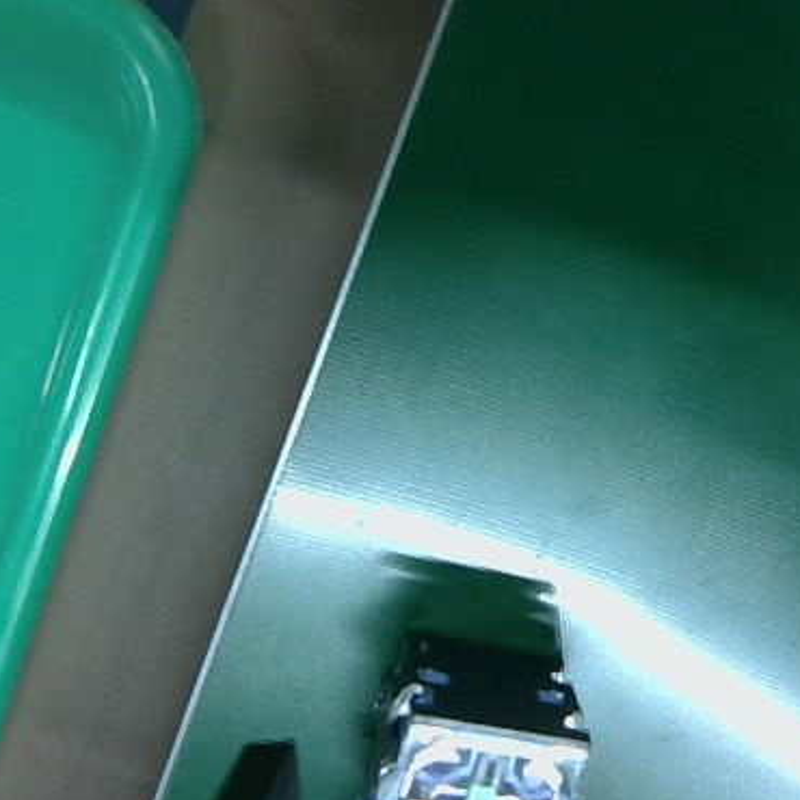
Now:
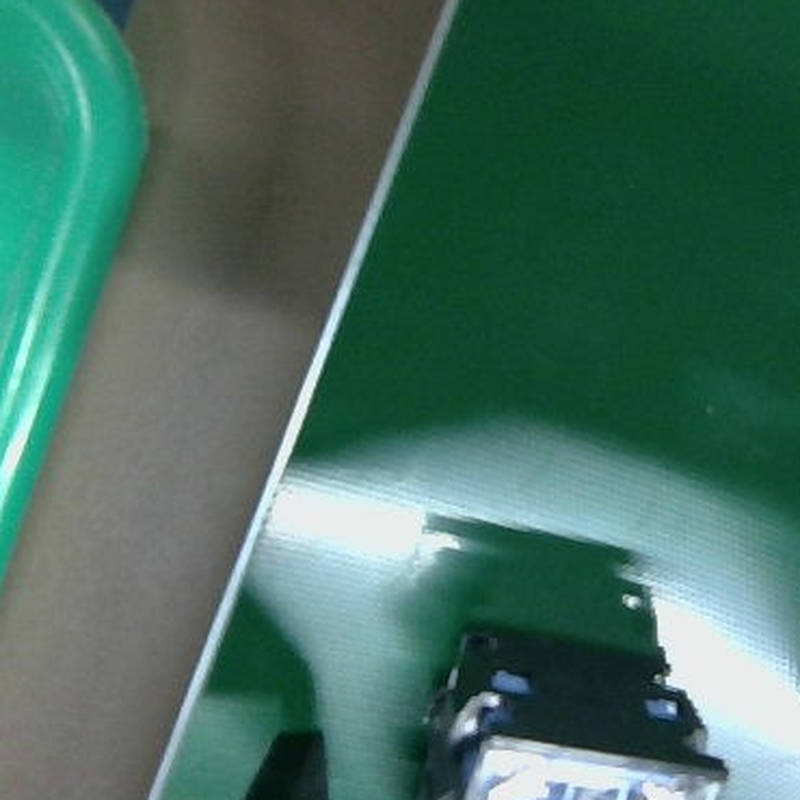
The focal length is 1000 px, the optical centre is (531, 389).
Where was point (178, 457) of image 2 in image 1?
[221, 399]
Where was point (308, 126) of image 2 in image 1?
[329, 121]
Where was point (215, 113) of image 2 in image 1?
[253, 111]
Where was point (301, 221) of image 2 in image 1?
[324, 200]
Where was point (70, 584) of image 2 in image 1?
[130, 508]
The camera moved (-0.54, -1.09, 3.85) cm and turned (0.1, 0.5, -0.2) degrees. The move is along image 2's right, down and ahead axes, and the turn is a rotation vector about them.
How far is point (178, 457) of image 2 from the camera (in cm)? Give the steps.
In image 1: (221, 399)
Lens distortion: small
With the camera's turn undone = (221, 399) rotated by (-0.1, -0.5, 0.2) degrees = (211, 400)
Parallax in y = 400 - 457 = -57 px
Pixels from centre = 400 - 389 = 11 px
Depth = (focal length · move down - pixels from centre · move ahead) / parallax = (1000 · (-1.09) - 11 · 3.85) / (-57) = (-1090 - 42.35) / (-57) = -1132.35 / (-57) = 19.9 cm
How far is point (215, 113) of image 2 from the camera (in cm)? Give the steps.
In image 1: (253, 111)
Lens distortion: small
With the camera's turn undone = (253, 111) rotated by (-0.1, -0.5, 0.2) degrees = (245, 111)
Parallax in x = 245 - 215 = 30 px
Pixels from centre = 245 - 531 = -286 px
Depth = (focal length · move right - pixels from centre · move ahead) / parallax = (1000 · (-0.54) - (-286) · 3.85) / 30 = (-540 - (-1101.1)) / 30 = 561.1 / 30 = 18.7 cm
